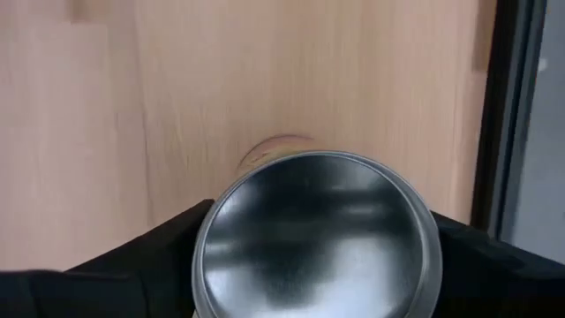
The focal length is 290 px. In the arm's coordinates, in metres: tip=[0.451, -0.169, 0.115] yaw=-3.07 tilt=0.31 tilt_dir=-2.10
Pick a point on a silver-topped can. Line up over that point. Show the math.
Silver-topped can: at (317, 231)
Spot straight below the gripper: (308, 210)
Error right in the image ≈ -0.004 m
Error up in the image ≈ 0.000 m
Image right, in the arm's axes = (cos(yaw), sin(yaw)) = (cos(-3.07), sin(-3.07)) = (-0.997, -0.072)
Image up, in the arm's axes = (-sin(yaw), cos(yaw)) = (0.072, -0.997)
Move = error right · image right + error up · image up = -0.004 · (-0.997, -0.072) + 0.000 · (0.072, -0.997) = (0.004, 0.000) m
New position = tip + move = (0.451, -0.169) + (0.004, 0.000) = (0.455, -0.169) m
Distance to move = √(0.004² + 0.000²) = 0.004 m
Already lined up (within 0.02 m)? 0.004 < 0.02, so yes
